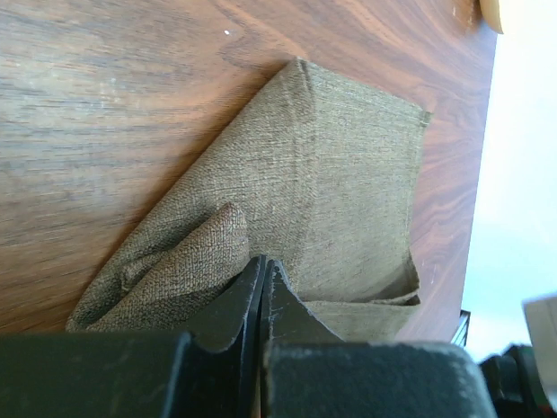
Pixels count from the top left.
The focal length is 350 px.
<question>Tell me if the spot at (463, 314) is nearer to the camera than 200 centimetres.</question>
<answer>Yes.</answer>
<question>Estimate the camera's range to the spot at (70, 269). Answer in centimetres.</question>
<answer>Approximately 10.4 centimetres.</answer>
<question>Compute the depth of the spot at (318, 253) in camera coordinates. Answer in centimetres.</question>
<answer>Approximately 19.0 centimetres.</answer>
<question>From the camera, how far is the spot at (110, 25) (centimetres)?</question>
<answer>Approximately 10.2 centimetres.</answer>
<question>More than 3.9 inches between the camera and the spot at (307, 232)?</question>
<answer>Yes.</answer>
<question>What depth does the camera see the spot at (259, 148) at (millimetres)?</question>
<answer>Approximately 141 millimetres.</answer>
